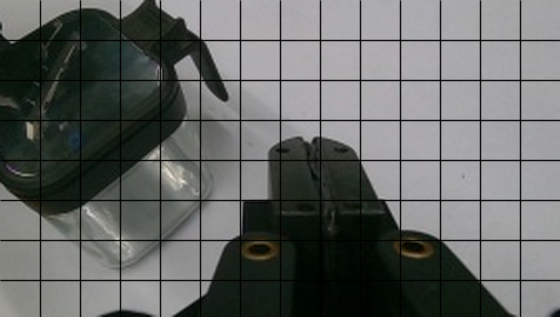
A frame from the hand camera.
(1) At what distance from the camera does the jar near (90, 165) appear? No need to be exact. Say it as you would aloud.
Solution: sixteen centimetres
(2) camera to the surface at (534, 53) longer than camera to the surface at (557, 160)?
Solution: yes
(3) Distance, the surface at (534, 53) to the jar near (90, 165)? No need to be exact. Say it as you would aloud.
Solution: twenty-seven centimetres
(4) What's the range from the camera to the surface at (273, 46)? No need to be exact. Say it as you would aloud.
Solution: twenty-nine centimetres
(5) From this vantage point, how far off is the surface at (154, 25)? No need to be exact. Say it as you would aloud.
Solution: nineteen centimetres
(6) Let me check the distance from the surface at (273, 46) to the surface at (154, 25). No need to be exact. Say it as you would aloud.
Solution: twelve centimetres
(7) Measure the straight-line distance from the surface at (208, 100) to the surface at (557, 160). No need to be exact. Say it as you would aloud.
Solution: twenty centimetres
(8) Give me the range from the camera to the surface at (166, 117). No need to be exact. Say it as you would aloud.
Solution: seventeen centimetres
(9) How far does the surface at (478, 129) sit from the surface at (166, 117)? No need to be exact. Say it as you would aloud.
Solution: seventeen centimetres
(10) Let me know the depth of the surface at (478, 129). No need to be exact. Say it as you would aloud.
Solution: twenty-five centimetres
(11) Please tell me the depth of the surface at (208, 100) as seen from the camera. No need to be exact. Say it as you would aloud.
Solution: twenty-seven centimetres
